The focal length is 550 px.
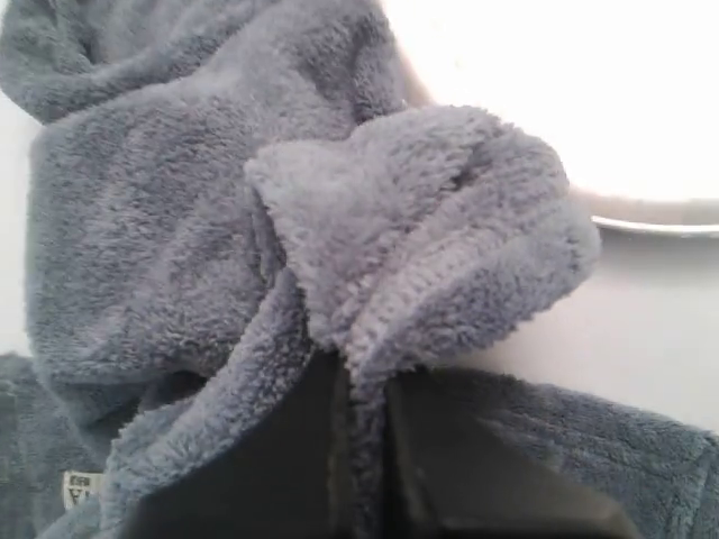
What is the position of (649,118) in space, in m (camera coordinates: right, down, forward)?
(0.110, -0.048, 0.210)

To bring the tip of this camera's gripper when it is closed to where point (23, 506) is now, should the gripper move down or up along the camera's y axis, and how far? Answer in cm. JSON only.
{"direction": "down", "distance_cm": 10.5}

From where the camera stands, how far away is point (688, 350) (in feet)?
0.662

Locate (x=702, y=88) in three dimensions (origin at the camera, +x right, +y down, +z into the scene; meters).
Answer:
(0.127, -0.058, 0.205)

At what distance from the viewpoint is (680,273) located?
20.5 centimetres

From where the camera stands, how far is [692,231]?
0.197 metres

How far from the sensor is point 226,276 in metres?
0.165

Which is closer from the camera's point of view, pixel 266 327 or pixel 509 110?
pixel 266 327

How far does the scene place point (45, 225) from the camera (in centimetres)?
18.2

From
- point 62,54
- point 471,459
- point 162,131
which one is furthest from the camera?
point 62,54

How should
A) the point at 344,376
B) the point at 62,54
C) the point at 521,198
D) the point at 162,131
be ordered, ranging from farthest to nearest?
the point at 62,54 → the point at 162,131 → the point at 521,198 → the point at 344,376

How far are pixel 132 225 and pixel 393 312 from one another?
10.6 centimetres

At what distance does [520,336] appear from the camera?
0.221 meters

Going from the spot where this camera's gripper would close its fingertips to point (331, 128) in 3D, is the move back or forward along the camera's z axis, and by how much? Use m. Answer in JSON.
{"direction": "forward", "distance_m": 0.069}

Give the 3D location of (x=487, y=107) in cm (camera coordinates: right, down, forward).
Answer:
(5.3, -5.7, 22.8)

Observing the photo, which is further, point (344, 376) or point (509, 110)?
point (509, 110)

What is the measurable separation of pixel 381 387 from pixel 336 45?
0.139 metres

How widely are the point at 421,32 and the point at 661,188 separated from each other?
0.377 ft

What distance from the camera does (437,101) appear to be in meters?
0.230

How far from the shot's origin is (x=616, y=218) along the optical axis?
21.0 centimetres

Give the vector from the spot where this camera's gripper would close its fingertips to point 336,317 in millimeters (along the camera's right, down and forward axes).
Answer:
(-6, -18, -11)

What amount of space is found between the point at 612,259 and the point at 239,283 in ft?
0.463

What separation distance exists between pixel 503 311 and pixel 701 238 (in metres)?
0.141

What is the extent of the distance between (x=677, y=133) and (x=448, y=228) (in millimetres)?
140

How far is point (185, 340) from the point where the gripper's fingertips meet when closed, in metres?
0.069

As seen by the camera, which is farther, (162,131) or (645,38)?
(645,38)

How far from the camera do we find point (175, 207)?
0.559 ft
